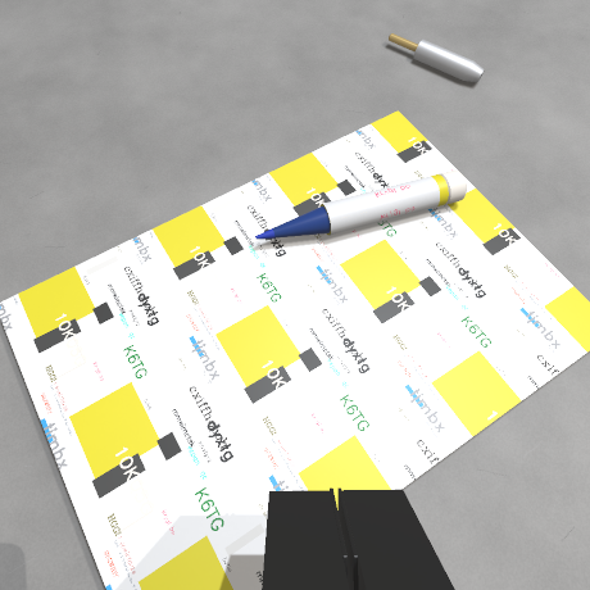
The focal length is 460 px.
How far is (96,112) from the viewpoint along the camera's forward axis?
233 millimetres

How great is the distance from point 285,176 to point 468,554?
0.16m

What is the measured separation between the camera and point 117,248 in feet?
0.61

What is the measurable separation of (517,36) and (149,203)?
0.23 metres

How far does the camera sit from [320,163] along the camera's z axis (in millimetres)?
210

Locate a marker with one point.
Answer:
(375, 207)

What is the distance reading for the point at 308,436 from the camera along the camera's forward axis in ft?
0.52

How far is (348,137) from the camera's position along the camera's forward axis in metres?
0.22

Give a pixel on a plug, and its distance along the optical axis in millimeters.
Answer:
[441,59], 247 millimeters

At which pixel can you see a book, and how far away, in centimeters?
[278, 367], 16.8 centimeters

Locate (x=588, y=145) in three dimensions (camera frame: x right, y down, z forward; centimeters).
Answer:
(14.7, -7.5, 23.5)

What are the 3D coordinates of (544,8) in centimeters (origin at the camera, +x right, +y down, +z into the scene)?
(15.1, -17.3, 28.2)

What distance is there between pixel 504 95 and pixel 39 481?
278 millimetres

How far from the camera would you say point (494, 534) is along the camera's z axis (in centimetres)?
15.9

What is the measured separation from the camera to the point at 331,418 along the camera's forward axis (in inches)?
6.36

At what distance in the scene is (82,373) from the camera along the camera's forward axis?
16.4 centimetres

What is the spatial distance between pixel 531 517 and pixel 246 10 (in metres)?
0.29
